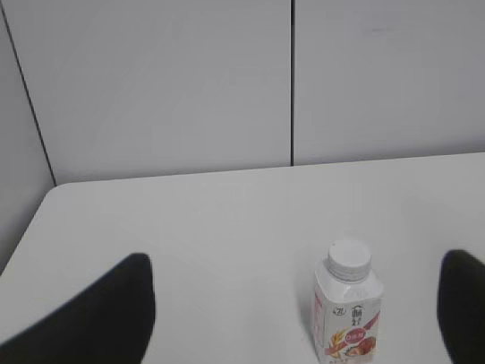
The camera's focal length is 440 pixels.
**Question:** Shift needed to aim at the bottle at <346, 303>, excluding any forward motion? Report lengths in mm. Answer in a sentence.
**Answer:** In the plane at right angles to the fingers, the tool must move to align with the bottle at <346, 303> by 45 mm to the right and 163 mm down.

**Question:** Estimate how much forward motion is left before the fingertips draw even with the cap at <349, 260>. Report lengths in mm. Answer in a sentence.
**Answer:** Depth-wise, along the approach, the cap at <349, 260> lies in front of the fingers by 202 mm.

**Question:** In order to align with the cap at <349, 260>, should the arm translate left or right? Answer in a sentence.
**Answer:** With the gripper as reference, the cap at <349, 260> sits to the right.

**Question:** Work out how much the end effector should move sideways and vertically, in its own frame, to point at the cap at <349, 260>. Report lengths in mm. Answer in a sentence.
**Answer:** In the gripper's frame, pointing the fingers straight at the cap at <349, 260> calls for a shift of 47 mm to the right and 132 mm down.

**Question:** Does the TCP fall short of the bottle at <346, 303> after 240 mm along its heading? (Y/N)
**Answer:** N

